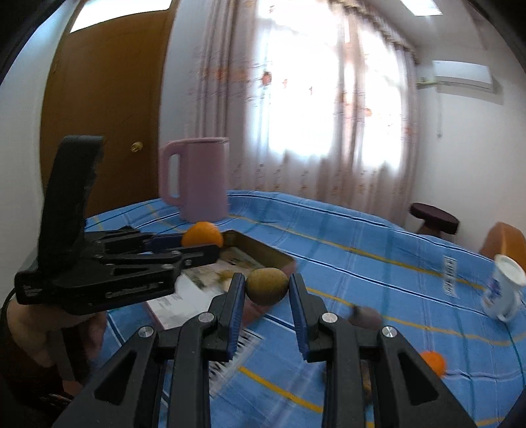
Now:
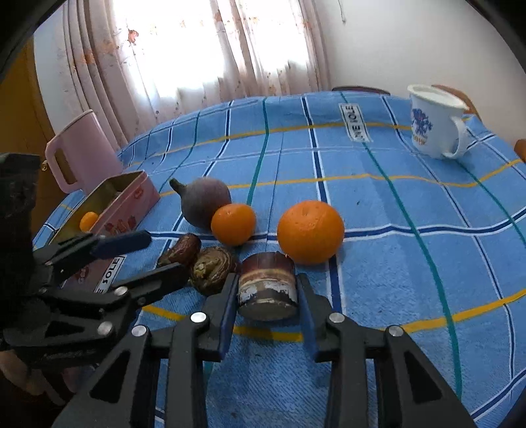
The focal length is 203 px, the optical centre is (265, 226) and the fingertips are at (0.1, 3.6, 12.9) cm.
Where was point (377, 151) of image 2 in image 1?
[458, 309]
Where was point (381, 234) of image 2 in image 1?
[454, 376]
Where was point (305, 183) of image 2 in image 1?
[417, 328]
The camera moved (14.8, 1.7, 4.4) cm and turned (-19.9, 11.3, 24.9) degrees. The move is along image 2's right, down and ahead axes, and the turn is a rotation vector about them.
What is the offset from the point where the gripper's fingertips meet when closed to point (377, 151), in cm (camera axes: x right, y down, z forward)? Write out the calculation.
In image 1: (458, 309)
Lens distortion: too large to triangulate
Depth by eye ≈ 23.5 cm
Right of the camera ≈ 15.5 cm
Down from the camera ≈ -10.4 cm
Offset = (right, down, depth) - fingertips = (15.5, -10.4, 23.5) - (0.1, 3.6, 12.9) = (15.4, -14.0, 10.6) cm
Between the fingers? no
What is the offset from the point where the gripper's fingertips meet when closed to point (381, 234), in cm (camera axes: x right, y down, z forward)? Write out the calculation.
In image 1: (454, 376)
Lens distortion: too large to triangulate
Depth by eye ≈ 14.0 cm
Right of the camera ≈ 9.1 cm
Down from the camera ≈ 0.6 cm
Offset = (right, down, depth) - fingertips = (9.1, 0.6, 14.0) - (0.1, 3.6, 12.9) = (9.0, -3.0, 1.1) cm
Between the fingers? no
